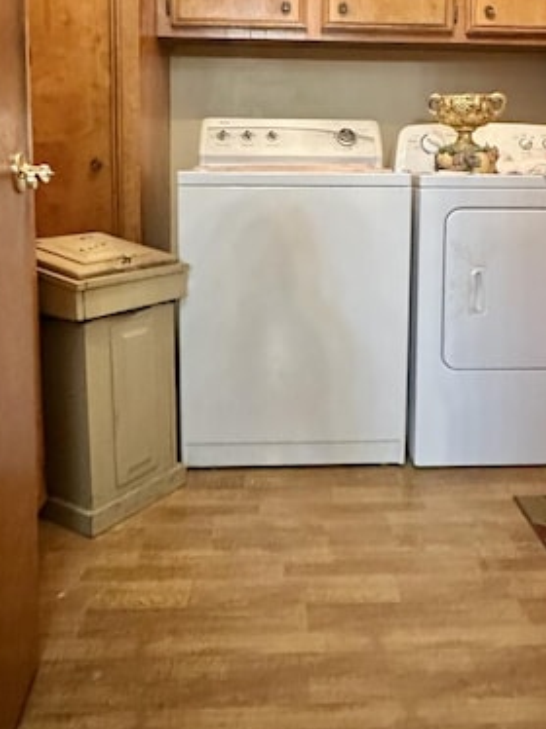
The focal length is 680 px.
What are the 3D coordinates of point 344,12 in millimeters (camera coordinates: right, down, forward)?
(261, -1294, 2257)

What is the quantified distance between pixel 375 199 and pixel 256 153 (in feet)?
2.15

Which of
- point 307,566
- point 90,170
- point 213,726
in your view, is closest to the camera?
point 213,726

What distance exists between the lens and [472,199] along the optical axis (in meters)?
1.91

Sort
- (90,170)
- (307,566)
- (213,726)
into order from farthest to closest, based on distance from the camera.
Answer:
1. (90,170)
2. (307,566)
3. (213,726)

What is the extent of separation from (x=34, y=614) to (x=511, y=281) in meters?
1.47

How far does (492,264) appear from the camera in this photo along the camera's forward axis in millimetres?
1965

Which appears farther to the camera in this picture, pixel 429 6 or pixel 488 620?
pixel 429 6

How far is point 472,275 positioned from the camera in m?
1.97

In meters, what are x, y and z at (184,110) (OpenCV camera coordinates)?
(-0.36, -1.06, 2.65)

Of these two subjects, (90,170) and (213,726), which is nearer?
(213,726)

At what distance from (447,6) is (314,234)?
1.10 m

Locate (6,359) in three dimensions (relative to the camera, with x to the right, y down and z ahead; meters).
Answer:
(-0.41, -0.02, 1.11)

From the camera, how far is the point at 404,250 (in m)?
1.99

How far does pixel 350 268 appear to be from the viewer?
2003 millimetres

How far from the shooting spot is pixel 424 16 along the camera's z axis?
227 centimetres

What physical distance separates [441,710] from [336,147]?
182 cm

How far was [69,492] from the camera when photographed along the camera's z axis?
6.18 ft

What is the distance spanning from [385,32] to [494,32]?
0.41 m

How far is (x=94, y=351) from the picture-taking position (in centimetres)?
177

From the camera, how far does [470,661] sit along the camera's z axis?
1.43 meters

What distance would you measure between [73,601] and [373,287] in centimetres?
111
